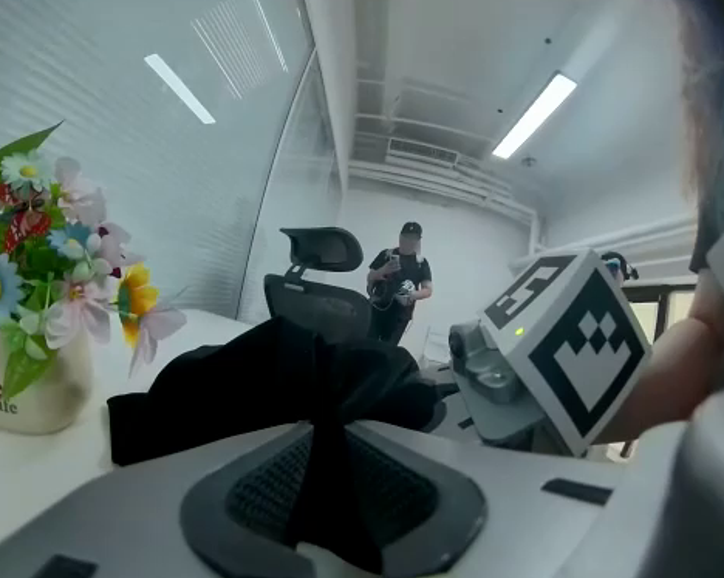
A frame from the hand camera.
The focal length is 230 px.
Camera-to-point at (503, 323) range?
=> 0.11 m
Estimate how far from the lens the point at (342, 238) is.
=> 0.78 m
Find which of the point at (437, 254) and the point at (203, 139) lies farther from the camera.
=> The point at (437, 254)
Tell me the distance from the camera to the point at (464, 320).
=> 3.35 m
